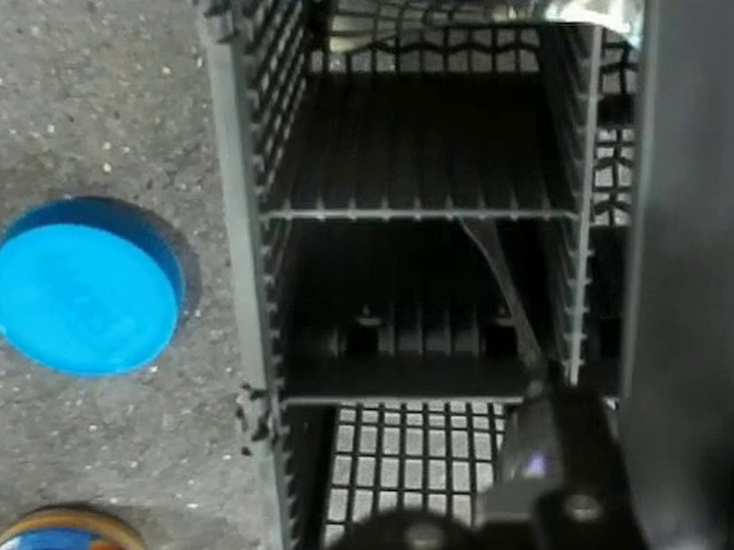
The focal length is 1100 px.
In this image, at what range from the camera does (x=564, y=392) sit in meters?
0.163

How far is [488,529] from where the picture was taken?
0.421ft

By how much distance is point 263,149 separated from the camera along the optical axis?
23.8 centimetres

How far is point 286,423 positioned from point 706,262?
6.14 inches

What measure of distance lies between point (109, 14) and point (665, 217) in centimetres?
29.6

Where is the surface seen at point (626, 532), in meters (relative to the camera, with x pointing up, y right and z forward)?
(-0.028, 0.029, 0.118)

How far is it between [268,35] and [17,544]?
0.340 meters

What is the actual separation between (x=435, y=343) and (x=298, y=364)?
3.6cm

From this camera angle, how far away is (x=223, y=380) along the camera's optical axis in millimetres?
476

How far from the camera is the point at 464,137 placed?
0.915ft

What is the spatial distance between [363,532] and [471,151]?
0.165 metres

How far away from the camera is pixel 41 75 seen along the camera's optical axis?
401 millimetres

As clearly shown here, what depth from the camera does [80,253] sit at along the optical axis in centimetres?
41.9

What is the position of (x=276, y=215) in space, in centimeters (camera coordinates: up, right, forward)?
(1.3, -1.9, 24.3)

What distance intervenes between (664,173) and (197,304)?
34.2 centimetres

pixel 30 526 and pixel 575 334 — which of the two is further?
pixel 30 526

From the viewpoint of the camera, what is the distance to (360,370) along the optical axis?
0.277m

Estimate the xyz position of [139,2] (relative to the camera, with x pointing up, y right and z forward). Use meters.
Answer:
(0.092, -0.076, 0.386)

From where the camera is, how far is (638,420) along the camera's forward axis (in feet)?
0.467
